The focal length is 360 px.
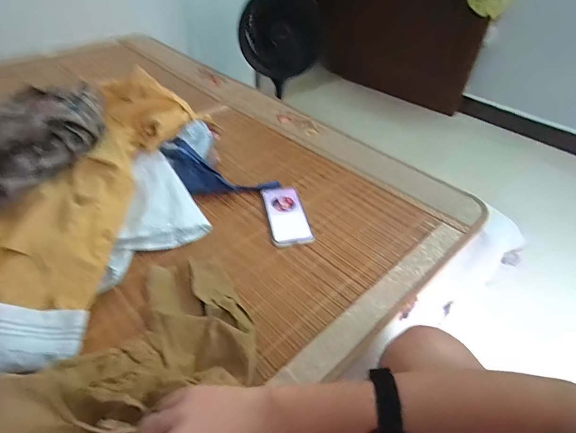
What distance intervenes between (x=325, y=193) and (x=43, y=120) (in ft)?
1.733

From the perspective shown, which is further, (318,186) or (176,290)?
(318,186)

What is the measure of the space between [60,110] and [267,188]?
0.403m

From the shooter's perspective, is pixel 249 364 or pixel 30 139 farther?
pixel 30 139

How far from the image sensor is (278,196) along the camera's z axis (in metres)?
0.740

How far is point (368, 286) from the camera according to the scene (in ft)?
1.940

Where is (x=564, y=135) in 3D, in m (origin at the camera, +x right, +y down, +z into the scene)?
(1.348, -0.395, 1.774)

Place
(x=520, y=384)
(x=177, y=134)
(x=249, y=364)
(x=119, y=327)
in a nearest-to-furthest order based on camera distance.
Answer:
(x=520, y=384) < (x=249, y=364) < (x=119, y=327) < (x=177, y=134)

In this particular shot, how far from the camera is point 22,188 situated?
60.8 cm

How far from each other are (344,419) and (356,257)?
32.6 cm

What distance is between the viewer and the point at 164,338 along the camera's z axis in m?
0.491

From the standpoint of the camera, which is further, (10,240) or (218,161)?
(218,161)

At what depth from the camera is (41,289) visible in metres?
0.501

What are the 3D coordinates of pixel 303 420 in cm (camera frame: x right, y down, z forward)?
(1.5, 19.0, 34.0)

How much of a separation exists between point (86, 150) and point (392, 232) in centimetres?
59.8

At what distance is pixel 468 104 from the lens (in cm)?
213.9

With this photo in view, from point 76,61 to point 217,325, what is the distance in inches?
46.47

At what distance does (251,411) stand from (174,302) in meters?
0.235

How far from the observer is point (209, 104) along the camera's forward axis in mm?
1115

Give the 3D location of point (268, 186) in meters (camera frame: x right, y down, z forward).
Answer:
(-0.041, -0.063, 0.777)

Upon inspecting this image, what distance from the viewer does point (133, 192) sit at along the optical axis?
66.2 cm

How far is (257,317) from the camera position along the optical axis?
53.4cm

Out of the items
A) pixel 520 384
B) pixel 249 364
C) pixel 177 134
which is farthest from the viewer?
pixel 177 134
